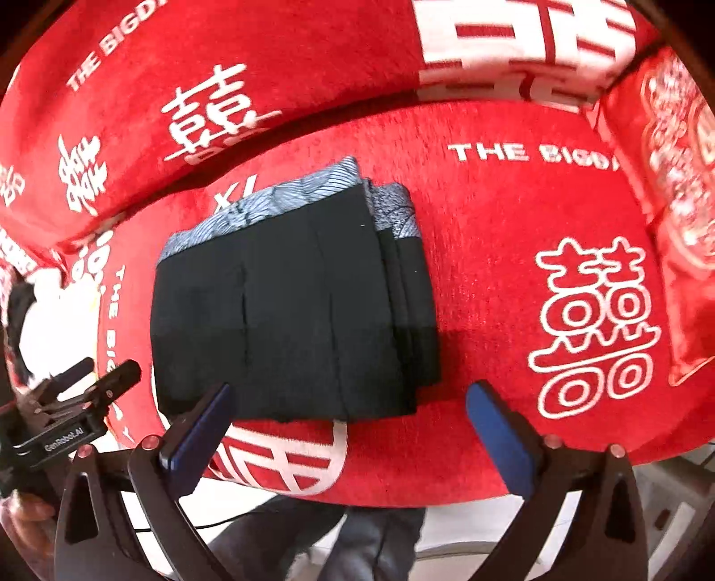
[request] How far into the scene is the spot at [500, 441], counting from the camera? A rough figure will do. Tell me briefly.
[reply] 8 cm.
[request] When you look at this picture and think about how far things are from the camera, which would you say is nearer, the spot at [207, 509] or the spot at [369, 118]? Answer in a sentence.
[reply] That's the spot at [369, 118].
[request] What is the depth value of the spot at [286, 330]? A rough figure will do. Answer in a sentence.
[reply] The spot at [286, 330] sits about 19 cm away.
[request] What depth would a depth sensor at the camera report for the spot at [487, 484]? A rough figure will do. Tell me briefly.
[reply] About 20 cm from the camera.
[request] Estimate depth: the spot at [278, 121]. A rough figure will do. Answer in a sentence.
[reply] The spot at [278, 121] sits about 30 cm away.
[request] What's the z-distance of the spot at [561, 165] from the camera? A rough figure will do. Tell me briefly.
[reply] 22 cm or so.
